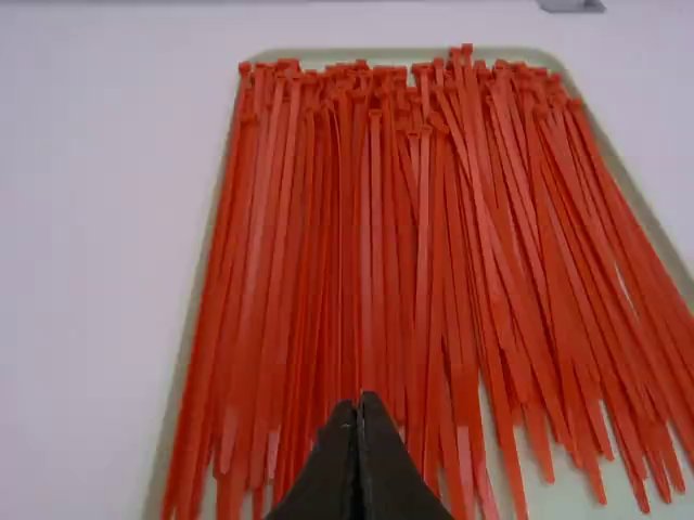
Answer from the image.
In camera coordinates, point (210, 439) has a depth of 178 mm.
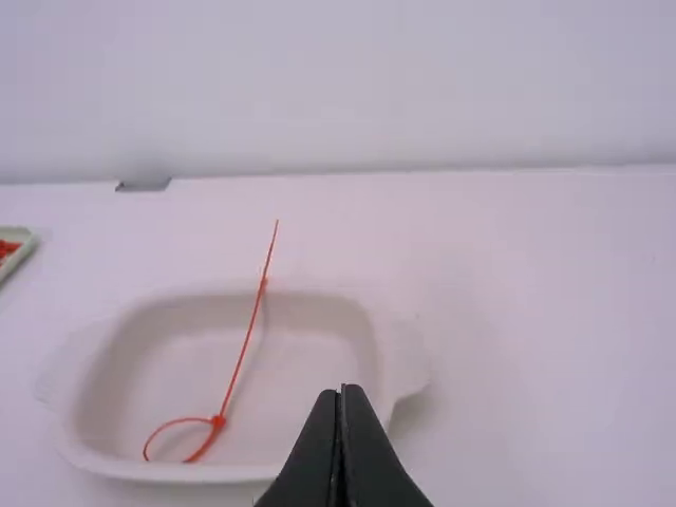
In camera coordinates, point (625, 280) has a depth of 376 mm.
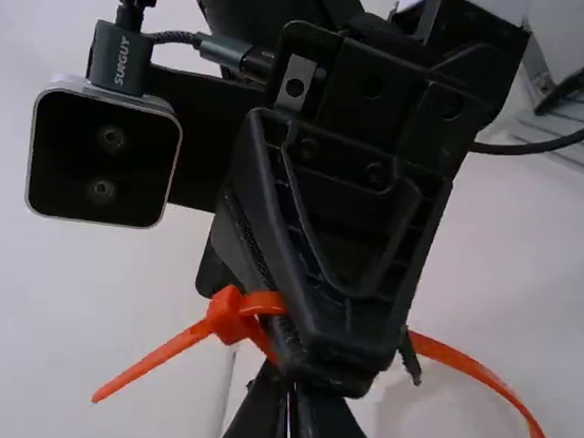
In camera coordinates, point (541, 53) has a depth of 764 mm.
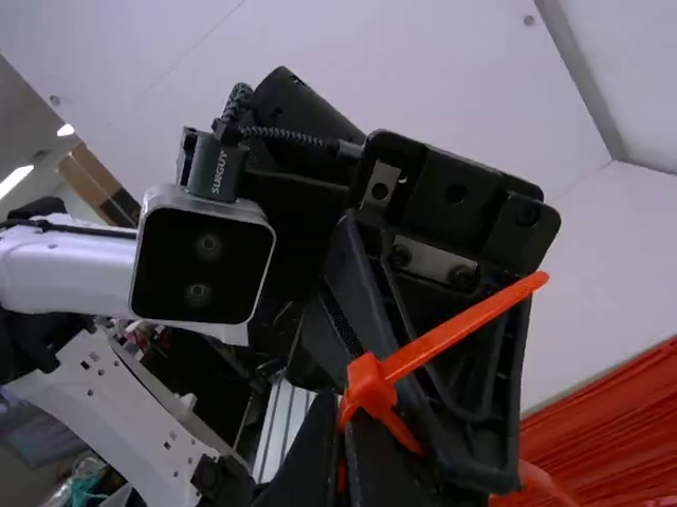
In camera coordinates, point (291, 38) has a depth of 688 mm.
